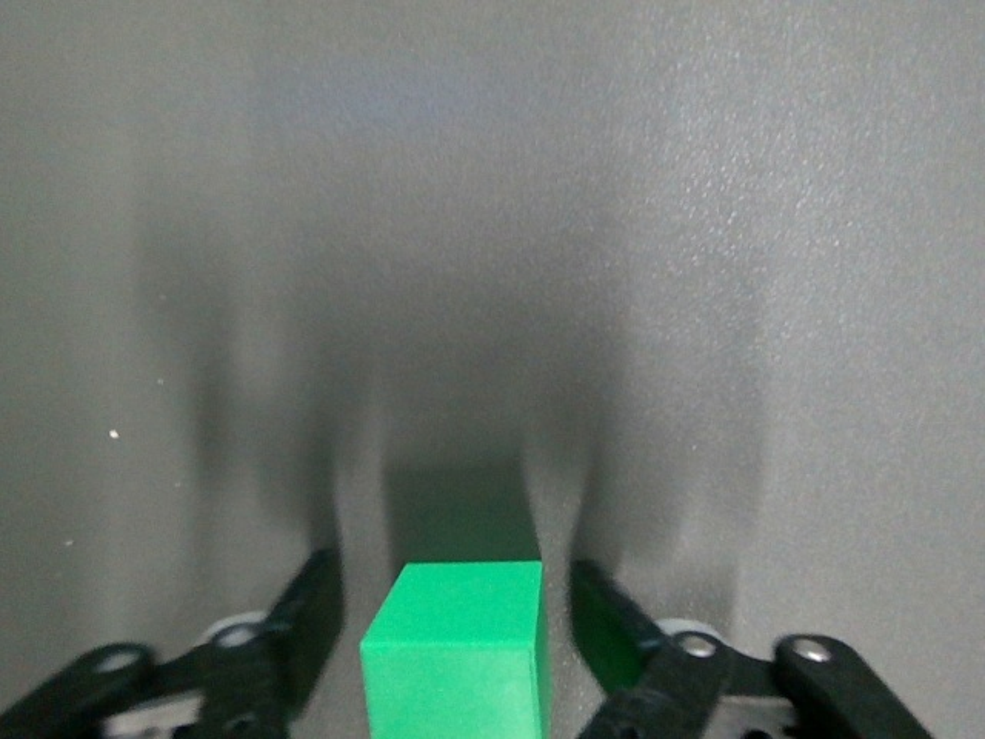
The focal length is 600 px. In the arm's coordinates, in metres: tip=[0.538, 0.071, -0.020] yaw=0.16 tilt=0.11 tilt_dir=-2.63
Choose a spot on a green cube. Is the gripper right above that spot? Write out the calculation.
Green cube: at (456, 668)
Going straight down, the gripper lands at: (459, 601)
Gap right in the picture ≈ 0.008 m
Gap up in the picture ≈ 0.013 m, after correcting for the viewing angle (in raw pixels, the point is below the landing spot)
Picture right, in the arm's axes = (cos(yaw), sin(yaw)) = (cos(0.16), sin(0.16)) = (0.987, 0.159)
Picture up, in the arm's axes = (-sin(yaw), cos(yaw)) = (-0.159, 0.987)
Move = gap right × picture right + gap up × picture up = 0.008 × (0.987, 0.159) + 0.013 × (-0.159, 0.987) = (0.006, 0.014) m
Goal = tip + move = (0.538, 0.071) + (0.006, 0.014) = (0.544, 0.085) m
Length of the move = √(0.006² + 0.014²) = 0.015 m
Lined up (within 0.02 m)? 0.015 < 0.02, so yes
